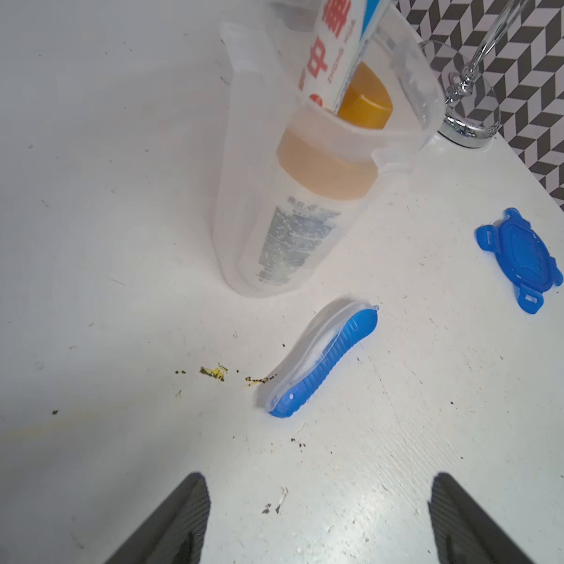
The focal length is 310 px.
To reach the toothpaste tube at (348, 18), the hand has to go right.
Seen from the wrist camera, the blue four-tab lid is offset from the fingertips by 24.6 centimeters to the right.
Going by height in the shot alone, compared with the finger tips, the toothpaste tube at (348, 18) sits higher.
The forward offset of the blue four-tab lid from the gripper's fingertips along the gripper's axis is 27.2 centimeters.
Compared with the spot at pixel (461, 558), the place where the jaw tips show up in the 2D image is higher.
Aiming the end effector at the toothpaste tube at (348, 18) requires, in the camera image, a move up.
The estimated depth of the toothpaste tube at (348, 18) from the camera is 10.3 centimeters.
